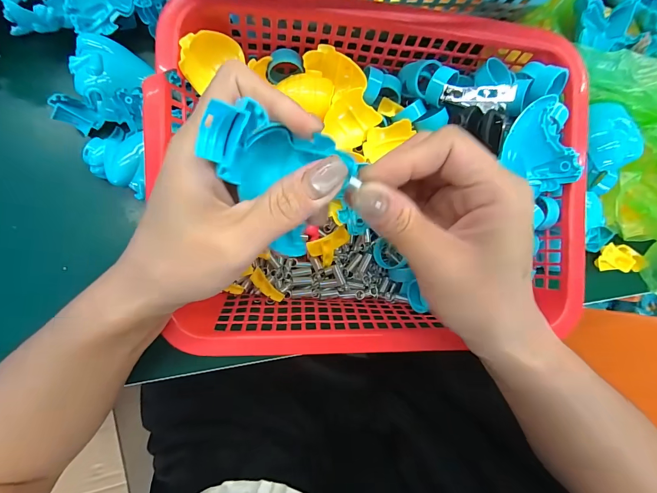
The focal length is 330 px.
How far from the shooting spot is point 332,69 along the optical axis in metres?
0.24

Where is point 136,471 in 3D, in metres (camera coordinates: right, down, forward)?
(-0.260, 0.304, 0.452)

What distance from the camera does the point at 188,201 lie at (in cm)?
13.7

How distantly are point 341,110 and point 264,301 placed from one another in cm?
14.9

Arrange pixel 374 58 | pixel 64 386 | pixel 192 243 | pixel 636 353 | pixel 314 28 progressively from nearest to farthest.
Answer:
pixel 192 243
pixel 64 386
pixel 314 28
pixel 374 58
pixel 636 353

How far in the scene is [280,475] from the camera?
1.051 ft

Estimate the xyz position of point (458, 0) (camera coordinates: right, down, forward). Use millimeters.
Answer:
(92, -175, 238)

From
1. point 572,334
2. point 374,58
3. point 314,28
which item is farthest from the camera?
point 572,334

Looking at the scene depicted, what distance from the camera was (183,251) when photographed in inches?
5.56

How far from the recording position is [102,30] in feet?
0.78

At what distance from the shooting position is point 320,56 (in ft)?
0.75

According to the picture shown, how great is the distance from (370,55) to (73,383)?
279mm

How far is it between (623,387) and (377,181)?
1.477 feet

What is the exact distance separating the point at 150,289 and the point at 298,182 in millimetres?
82

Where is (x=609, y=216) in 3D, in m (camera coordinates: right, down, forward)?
(0.235, -0.025, 0.279)

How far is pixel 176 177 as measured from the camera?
0.444 feet

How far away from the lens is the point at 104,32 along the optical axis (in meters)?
0.24

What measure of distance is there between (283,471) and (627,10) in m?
0.49

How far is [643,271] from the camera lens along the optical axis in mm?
299

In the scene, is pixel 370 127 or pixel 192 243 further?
pixel 370 127

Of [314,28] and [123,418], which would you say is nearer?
[314,28]

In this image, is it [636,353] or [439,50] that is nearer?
[439,50]

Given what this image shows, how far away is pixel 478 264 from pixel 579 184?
14.2cm
